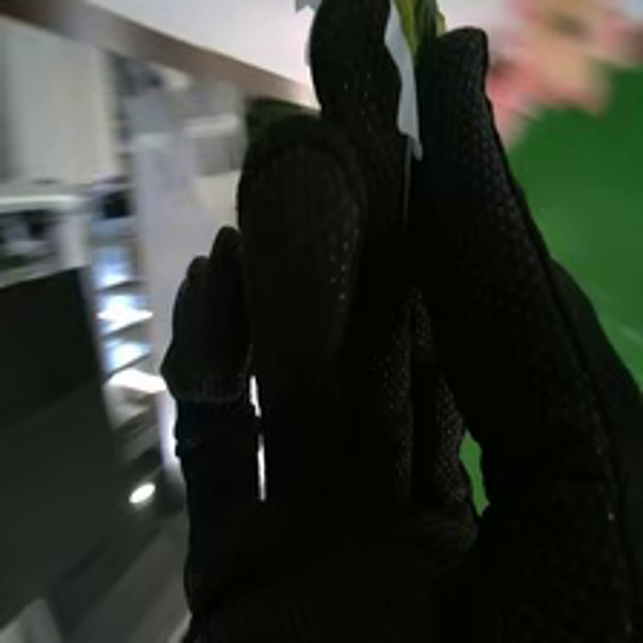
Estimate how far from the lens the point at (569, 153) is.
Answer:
Around 1020 mm.
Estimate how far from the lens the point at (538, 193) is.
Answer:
Around 1067 mm.
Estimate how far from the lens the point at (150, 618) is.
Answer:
Around 2654 mm.
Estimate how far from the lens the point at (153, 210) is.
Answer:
Around 2938 mm.
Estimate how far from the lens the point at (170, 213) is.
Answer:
Around 2852 mm.
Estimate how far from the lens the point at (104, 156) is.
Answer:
Around 1790 mm.
